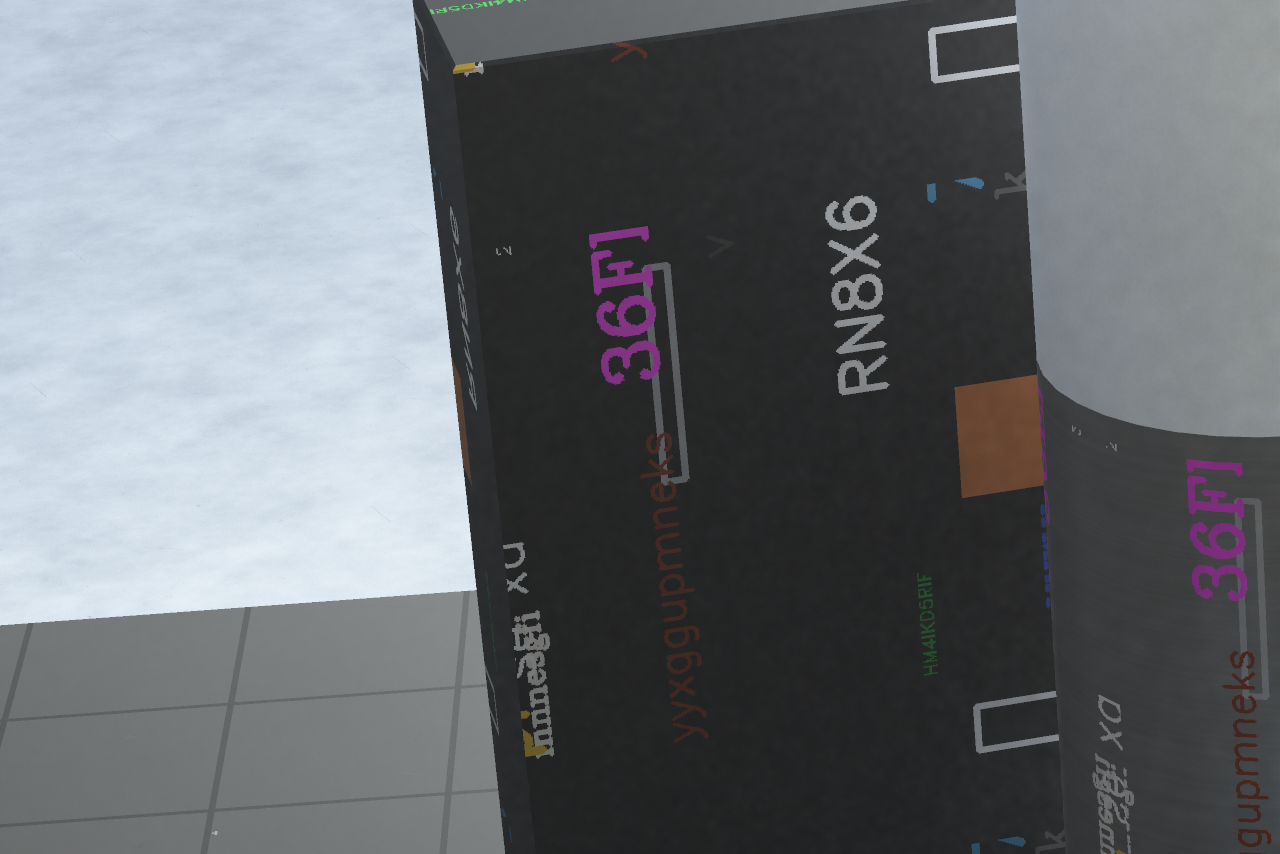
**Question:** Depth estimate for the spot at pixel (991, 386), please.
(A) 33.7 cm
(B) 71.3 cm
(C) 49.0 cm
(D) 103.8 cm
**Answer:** (D) 103.8 cm

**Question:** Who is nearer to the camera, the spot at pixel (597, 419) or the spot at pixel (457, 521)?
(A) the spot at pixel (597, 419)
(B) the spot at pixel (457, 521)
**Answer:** (A) the spot at pixel (597, 419)

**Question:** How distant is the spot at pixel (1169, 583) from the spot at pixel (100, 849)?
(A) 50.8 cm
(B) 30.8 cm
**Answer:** (B) 30.8 cm

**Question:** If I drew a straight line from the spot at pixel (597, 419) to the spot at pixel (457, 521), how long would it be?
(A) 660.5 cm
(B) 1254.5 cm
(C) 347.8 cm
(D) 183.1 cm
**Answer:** (D) 183.1 cm

